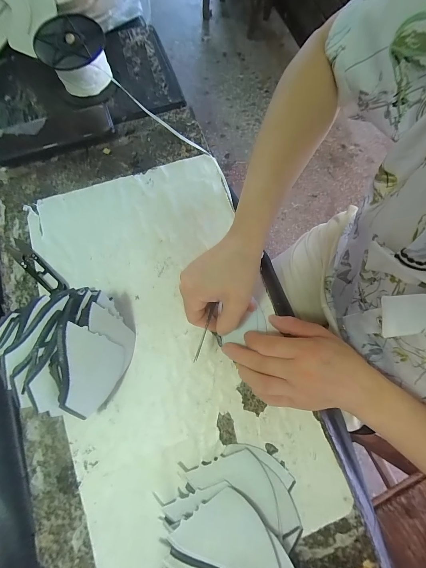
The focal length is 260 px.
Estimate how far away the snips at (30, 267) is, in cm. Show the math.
Endpoints: (14, 238), (65, 290)
True span ≈ 8.8 cm
Span in the image = √((65 - 14)² + (290 - 238)²) = 73 px
Distance = focal length × true span / span in the image = 260 × 8.8 / 73 = 31.3 cm
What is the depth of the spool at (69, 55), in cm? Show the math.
Endpoints: (77, 13), (77, 108)
True span ≈ 13.9 cm
Span in the image = 108 - 13 = 95 px
Distance = focal length × true span / span in the image = 260 × 13.9 / 95 = 38.0 cm
